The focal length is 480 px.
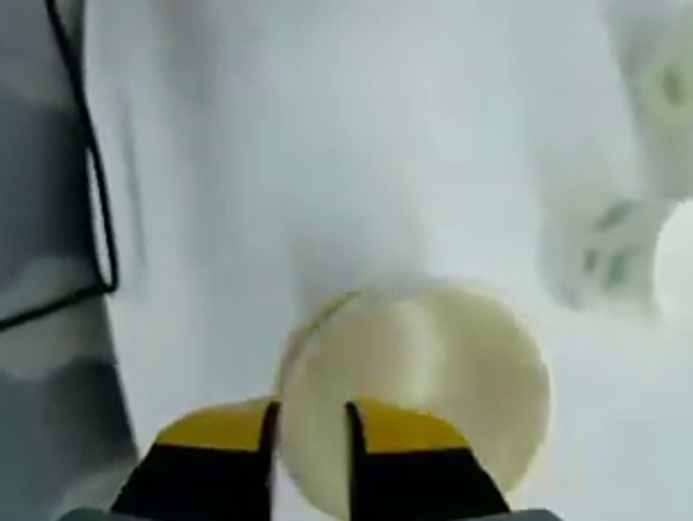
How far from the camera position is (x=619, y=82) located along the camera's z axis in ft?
0.75

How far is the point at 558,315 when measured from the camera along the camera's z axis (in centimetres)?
22.7

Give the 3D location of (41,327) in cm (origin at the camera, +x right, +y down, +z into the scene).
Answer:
(-15.4, 4.0, 21.1)

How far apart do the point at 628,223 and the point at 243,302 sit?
171 millimetres

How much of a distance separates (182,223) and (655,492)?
0.32 meters

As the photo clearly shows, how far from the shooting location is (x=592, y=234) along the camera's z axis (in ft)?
0.63

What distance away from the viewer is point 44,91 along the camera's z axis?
0.21m

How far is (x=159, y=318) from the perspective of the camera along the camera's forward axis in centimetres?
21.8

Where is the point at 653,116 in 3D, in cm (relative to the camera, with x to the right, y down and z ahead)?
(18.0, -7.5, 22.8)

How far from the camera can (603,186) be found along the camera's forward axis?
0.745 feet

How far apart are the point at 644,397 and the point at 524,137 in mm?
164

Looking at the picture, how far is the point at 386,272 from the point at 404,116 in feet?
0.25

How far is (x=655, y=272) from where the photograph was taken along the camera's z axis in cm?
14.8

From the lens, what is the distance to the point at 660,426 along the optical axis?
23.0cm

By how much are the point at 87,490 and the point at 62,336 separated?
0.09 m

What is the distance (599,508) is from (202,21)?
35.3cm

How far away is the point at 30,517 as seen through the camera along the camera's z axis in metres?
0.18

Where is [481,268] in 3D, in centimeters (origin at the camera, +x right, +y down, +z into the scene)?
(6.4, 0.5, 22.4)
